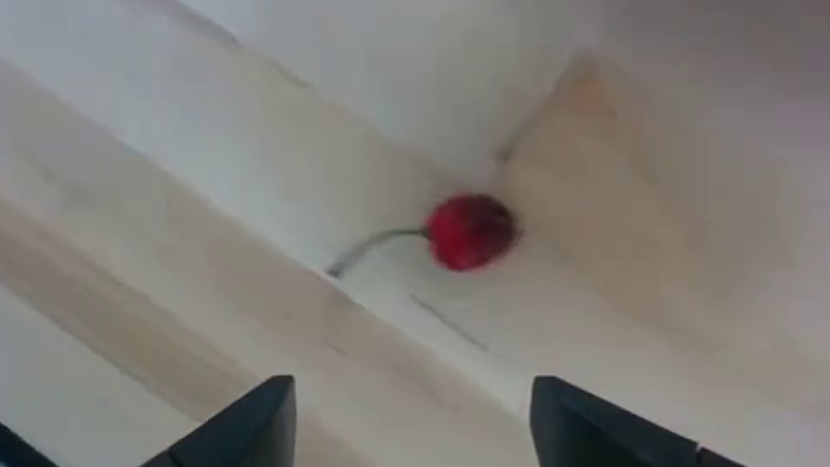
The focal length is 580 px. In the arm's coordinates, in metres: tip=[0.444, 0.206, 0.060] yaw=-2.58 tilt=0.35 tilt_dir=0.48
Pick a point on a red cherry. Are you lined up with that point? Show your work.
Red cherry: at (471, 233)
Where the gripper would land: (485, 306)
Gap right in the picture ~ -0.003 m
Gap up in the picture ~ 0.023 m
Picture right, in the arm's axes = (cos(yaw), sin(yaw)) = (cos(-2.58), sin(-2.58)) = (-0.846, -0.533)
Picture up, in the arm's axes = (-sin(yaw), cos(yaw)) = (0.533, -0.846)
Move = gap right * picture right + gap up * picture up = -0.003 * (-0.846, -0.533) + 0.023 * (0.533, -0.846) = (0.015, -0.018) m
New position = tip + move = (0.444, 0.206) + (0.015, -0.018) = (0.459, 0.188) m
Length of the move = sqrt(0.015**2 + (-0.018)**2) = 0.023 m
Lined up (within 0.02 m)? 0.023 >= 0.02, so no
